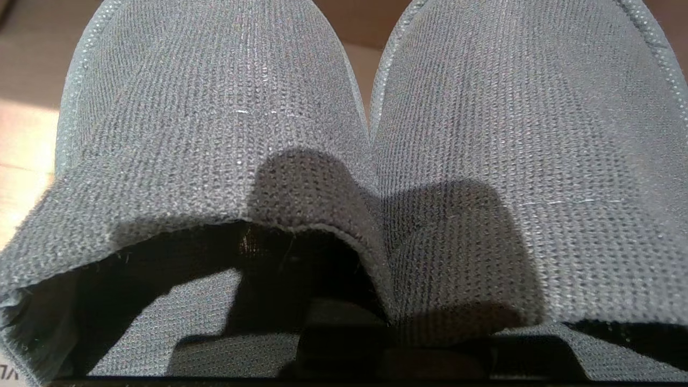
What's the length of the vector from the surface at (19,199) to the surface at (39,160)?
A) 302 mm
B) 611 mm
C) 74 mm
D) 150 mm
Answer: C
How far does the camera sit from the surface at (19,199)?
A) 1878 mm
B) 3325 mm
C) 599 mm
D) 1060 mm
Answer: C
please estimate depth for the surface at (11,134)
A) 621 mm
B) 419 mm
Answer: A
